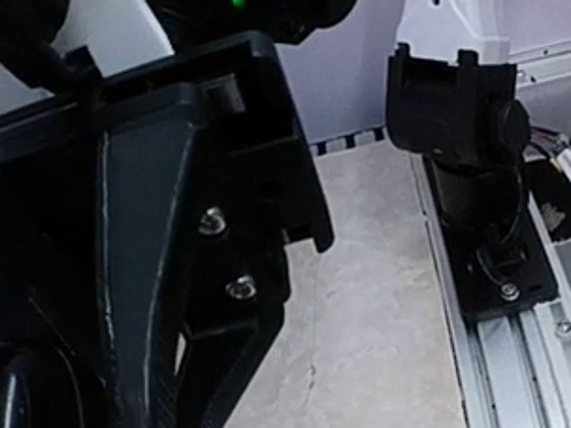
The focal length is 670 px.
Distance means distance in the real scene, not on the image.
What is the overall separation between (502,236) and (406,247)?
79 millimetres

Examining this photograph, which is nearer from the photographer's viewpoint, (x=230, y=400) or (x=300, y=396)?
(x=230, y=400)

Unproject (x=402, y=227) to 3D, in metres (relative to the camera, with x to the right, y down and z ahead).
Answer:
(0.094, 0.011, 0.530)

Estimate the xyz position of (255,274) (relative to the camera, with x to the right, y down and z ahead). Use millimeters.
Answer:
(-7, 14, 153)

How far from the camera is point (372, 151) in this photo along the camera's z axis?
61.4 centimetres

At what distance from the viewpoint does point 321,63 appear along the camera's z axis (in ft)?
2.130

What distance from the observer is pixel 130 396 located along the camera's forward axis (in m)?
0.104

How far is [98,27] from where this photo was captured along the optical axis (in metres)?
0.148

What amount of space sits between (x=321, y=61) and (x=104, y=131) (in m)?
0.535

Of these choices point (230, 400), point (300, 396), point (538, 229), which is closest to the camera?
point (230, 400)

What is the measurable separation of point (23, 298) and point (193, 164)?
0.148 feet

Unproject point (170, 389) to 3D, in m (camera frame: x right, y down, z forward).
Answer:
(-0.019, 0.030, 0.111)

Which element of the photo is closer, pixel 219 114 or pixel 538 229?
pixel 219 114

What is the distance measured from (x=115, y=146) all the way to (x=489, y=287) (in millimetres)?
365

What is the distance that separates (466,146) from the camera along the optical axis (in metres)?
0.398

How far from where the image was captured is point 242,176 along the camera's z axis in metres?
0.153

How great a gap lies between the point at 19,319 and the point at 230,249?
0.154 feet

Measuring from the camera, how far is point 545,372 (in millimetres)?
392

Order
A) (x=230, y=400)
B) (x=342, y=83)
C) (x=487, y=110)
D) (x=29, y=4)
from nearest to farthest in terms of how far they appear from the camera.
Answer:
(x=29, y=4) < (x=230, y=400) < (x=487, y=110) < (x=342, y=83)

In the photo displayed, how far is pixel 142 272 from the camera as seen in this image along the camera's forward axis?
11.4 cm

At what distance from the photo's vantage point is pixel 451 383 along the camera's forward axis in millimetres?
410

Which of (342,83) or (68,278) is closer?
(68,278)
